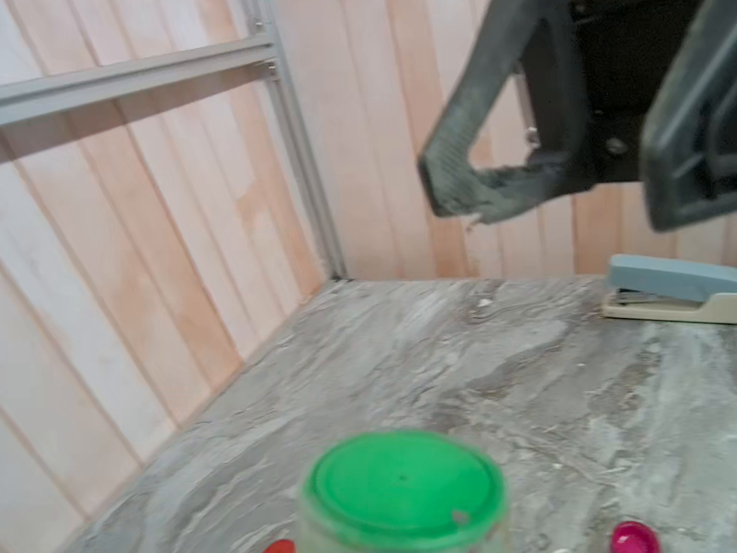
Q: Depth reading at the point at (457, 286)?
A: Estimated at 71.9 centimeters.
Q: Need the farther of the point at (567, 445) and the point at (220, 357) from the camera.
A: The farther one is the point at (220, 357).
Q: Is the point at (79, 216) less than 100 centimeters out from the lens? True or false?
A: true
Q: please estimate depth for the point at (361, 101)
A: Depth: 74.7 centimeters.
Q: Is the point at (365, 138) located more distant from the camera compared to the point at (486, 494)? True or false?
A: true
Q: How far is the point at (361, 101) located from the point at (365, 138)?
A: Around 5.0 centimeters, point to point.
